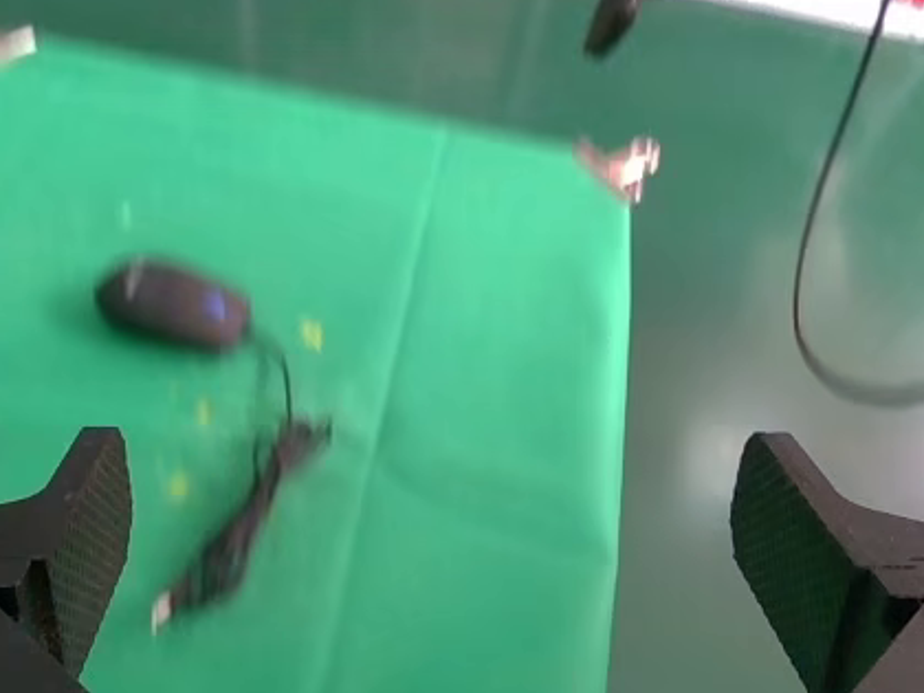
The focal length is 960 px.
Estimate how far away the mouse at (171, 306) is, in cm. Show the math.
Physical span ≈ 5.4 cm
Edges: (163, 342), (182, 267)
Apparent span = √((182 - 163)² + (342 - 267)²) = 77 px
Depth = focal length · physical span / apparent span = 960 · 5.4 / 77 = 67.3 cm
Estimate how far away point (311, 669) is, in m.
0.53
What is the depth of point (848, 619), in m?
0.12
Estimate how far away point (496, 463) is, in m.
0.62
